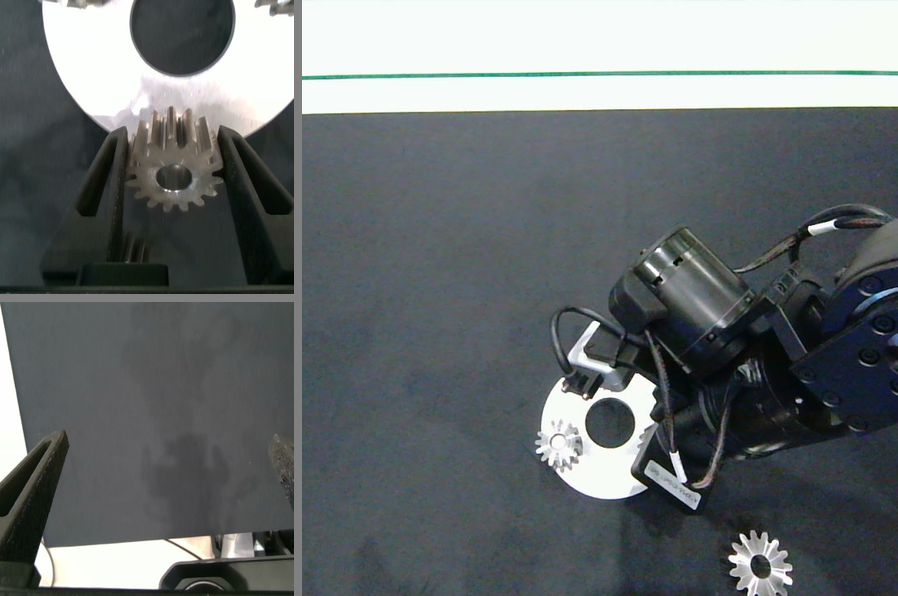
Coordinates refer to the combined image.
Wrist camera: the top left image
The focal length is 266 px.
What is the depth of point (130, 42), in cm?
13.5
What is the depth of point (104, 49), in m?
0.137
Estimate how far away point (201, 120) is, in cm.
11.5
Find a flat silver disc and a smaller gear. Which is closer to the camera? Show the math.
Flat silver disc: pixel (94, 73), depth ≈ 14.3 cm
Smaller gear: pixel (173, 170), depth ≈ 11.4 cm
Comparison: 11.4 < 14.3
Closer to the camera: smaller gear
